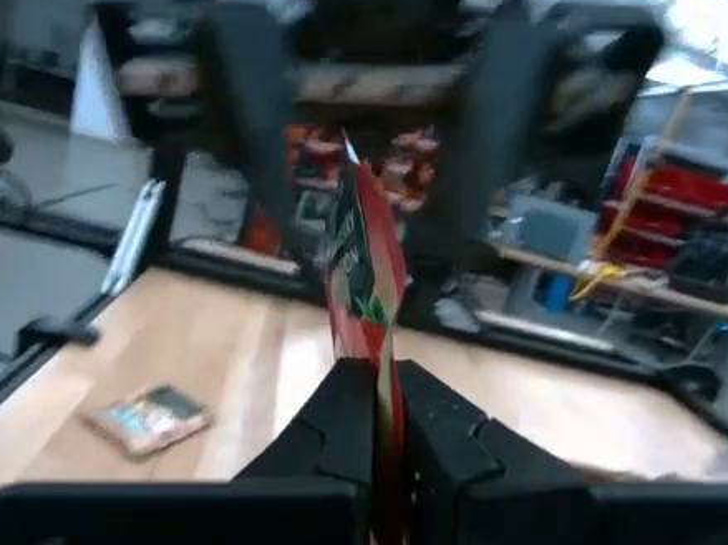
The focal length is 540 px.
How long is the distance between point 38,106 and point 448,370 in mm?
5053

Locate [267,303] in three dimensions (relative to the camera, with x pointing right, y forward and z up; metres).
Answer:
(-0.118, 0.656, -0.038)

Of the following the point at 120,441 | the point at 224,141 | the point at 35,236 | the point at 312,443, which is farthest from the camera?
the point at 35,236

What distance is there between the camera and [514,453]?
6.7 centimetres

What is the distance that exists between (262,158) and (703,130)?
518.5cm

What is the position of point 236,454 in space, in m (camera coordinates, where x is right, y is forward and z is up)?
(-0.088, 0.363, -0.125)

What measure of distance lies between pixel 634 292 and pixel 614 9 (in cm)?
248.5

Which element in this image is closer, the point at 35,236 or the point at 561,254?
the point at 35,236

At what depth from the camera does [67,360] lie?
0.410 m

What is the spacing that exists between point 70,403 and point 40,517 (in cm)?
38.3

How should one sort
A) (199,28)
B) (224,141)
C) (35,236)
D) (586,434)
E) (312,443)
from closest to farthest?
(312,443), (199,28), (224,141), (586,434), (35,236)

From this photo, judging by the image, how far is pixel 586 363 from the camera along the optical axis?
757mm

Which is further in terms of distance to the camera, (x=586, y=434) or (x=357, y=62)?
(x=586, y=434)

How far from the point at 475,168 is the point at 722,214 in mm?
4792

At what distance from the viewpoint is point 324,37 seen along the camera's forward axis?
0.589 feet

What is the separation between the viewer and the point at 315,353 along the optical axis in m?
0.560

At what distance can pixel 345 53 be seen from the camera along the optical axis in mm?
183

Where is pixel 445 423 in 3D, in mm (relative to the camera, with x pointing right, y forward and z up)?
(11, 75, -21)

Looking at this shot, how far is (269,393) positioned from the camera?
455 millimetres

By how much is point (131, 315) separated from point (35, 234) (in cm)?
24.6

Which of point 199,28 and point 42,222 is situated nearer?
point 199,28

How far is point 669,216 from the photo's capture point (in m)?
4.113

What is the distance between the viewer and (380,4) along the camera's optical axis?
0.581 feet
